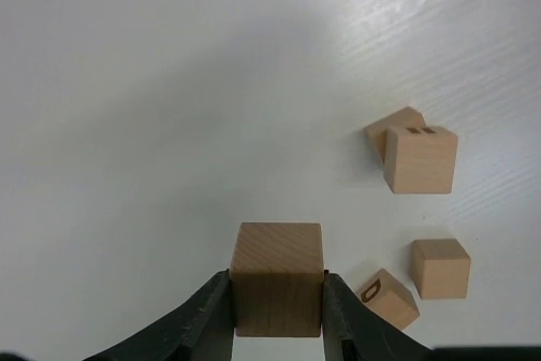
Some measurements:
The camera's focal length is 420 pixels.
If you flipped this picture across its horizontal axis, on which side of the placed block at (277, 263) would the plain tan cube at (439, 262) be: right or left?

right

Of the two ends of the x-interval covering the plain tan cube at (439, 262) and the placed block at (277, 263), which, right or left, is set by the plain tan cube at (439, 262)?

right

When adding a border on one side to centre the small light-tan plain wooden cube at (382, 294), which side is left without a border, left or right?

left

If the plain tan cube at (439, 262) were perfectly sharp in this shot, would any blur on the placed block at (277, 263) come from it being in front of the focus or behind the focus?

in front of the focus

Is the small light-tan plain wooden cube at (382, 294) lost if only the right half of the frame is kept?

no

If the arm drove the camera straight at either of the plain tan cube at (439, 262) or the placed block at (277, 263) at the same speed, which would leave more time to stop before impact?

the plain tan cube

